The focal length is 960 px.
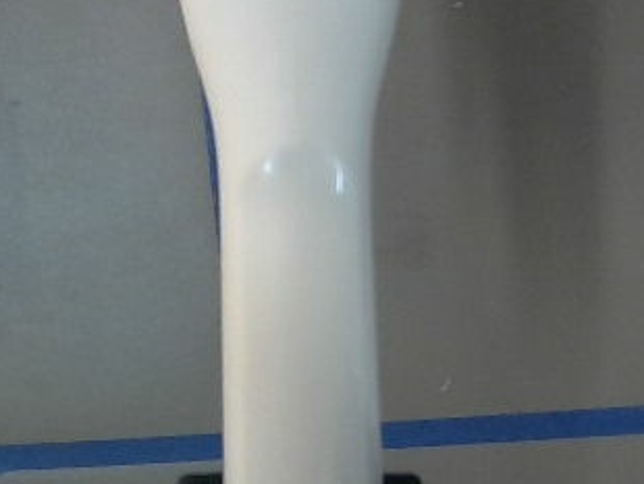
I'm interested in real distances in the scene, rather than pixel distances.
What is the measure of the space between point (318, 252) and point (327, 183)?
0.033 ft

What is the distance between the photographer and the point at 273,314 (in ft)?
0.458

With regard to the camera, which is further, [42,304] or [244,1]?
[42,304]

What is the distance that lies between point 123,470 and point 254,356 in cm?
19.6

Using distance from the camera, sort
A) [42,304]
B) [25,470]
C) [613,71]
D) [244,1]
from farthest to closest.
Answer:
[25,470], [42,304], [613,71], [244,1]

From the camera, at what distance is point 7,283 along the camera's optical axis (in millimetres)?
296

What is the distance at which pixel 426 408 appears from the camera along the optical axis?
0.313 metres

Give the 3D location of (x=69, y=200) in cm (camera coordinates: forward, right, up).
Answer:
(28.7, -7.7, 1.3)

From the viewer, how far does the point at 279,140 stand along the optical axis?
140mm

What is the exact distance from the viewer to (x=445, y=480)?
0.322m

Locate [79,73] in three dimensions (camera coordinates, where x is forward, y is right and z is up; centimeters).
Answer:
(27.3, -7.1, 4.9)

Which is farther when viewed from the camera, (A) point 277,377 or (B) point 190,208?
(B) point 190,208

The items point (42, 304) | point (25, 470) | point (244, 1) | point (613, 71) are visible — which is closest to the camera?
point (244, 1)

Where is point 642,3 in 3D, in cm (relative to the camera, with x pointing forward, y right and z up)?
(27.1, 8.8, 6.6)

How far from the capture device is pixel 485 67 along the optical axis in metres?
0.276

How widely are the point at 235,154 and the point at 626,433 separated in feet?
0.714

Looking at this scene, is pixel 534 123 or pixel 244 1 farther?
pixel 534 123

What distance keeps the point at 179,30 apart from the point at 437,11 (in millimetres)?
73

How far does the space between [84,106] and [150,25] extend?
0.103 ft

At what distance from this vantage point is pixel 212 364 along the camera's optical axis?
306 mm

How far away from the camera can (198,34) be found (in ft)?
0.478

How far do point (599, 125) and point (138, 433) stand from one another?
172 millimetres

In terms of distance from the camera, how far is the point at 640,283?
0.299m
